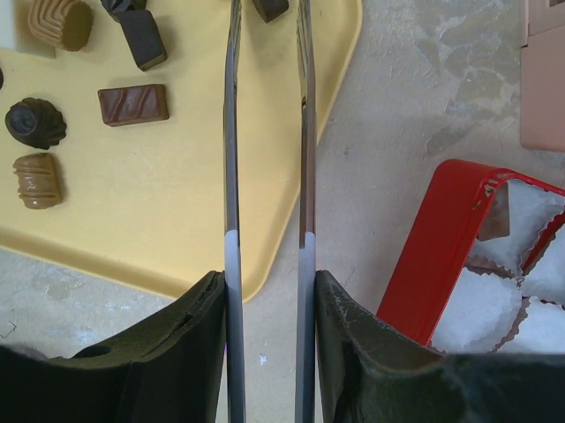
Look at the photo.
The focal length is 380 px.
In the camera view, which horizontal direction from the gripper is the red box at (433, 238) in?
Right
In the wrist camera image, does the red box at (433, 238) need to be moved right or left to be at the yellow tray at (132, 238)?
Left
